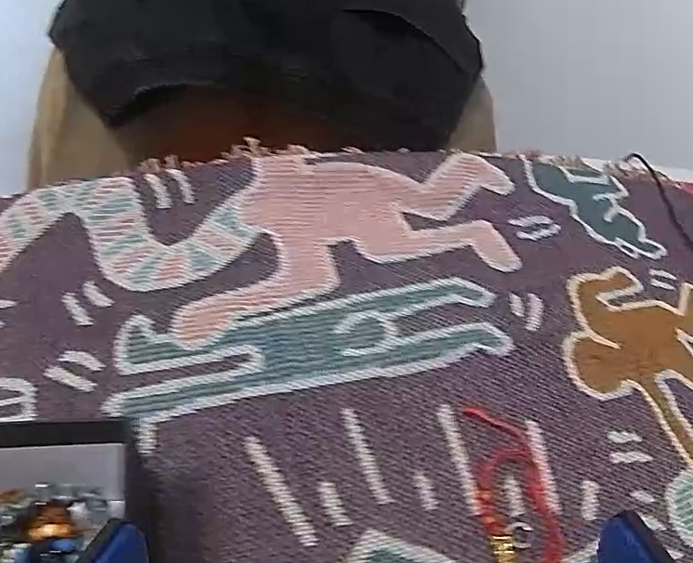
(1) Give me the depth of the surface at x=199, y=322. Use inches. Digits only.
Solution: 12.3
(2) whats closer to the camera the surface at x=313, y=219 or the surface at x=181, y=354
Solution: surface at x=181, y=354
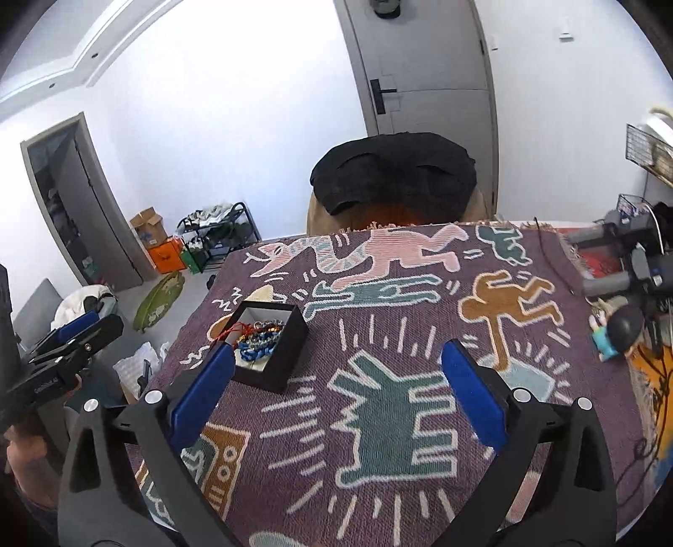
(3) Give me the depth of the surface at x=343, y=205. Use inches. Digits only.
Solution: 26.5
(4) whats closer to the camera the surface at x=333, y=389 or the surface at x=401, y=474
Solution: surface at x=401, y=474
